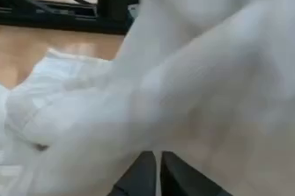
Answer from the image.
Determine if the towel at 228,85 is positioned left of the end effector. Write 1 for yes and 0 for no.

0

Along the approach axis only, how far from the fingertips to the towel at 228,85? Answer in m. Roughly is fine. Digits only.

0.01

